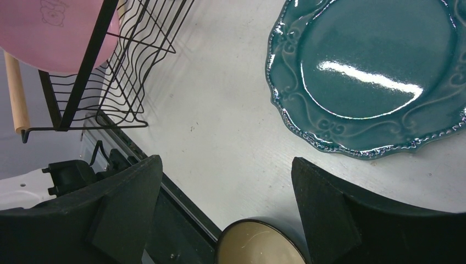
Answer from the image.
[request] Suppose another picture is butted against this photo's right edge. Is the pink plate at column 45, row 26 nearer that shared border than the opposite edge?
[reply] No.
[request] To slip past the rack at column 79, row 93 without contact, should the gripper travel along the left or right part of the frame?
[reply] Right.
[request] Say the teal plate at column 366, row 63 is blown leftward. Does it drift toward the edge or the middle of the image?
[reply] The middle.
